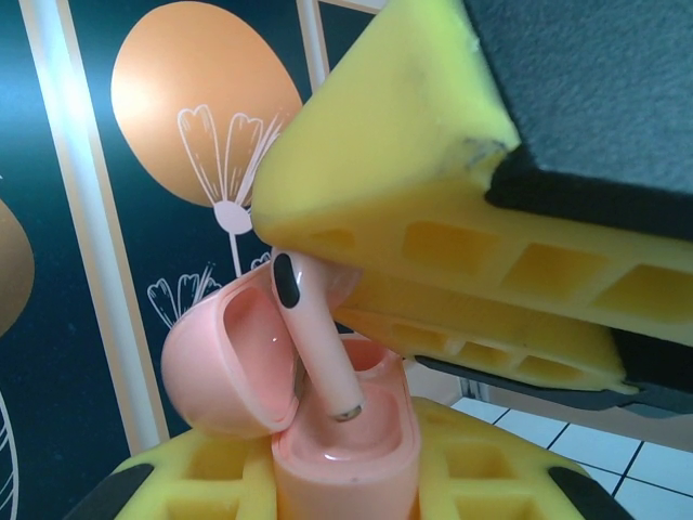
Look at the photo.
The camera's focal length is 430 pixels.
From the viewpoint of this photo, the spot at column 188, row 131 is 521mm away.
The open salmon charging case at column 357, row 434 is at a depth of 64mm.
Looking through the camera, the spot at column 79, row 113 is about 445mm away.
The spot at column 39, row 223 lies at roughly 419mm from the camera.
The spot at column 639, row 299 and the spot at column 618, row 329 differ in depth, and the closer of them is the spot at column 639, row 299.
In the depth comparison of the spot at column 496, row 397 and the spot at column 350, row 308, the closer one is the spot at column 350, row 308.
The spot at column 79, row 113 lies at a distance from the open salmon charging case at column 357, row 434 of about 507mm.
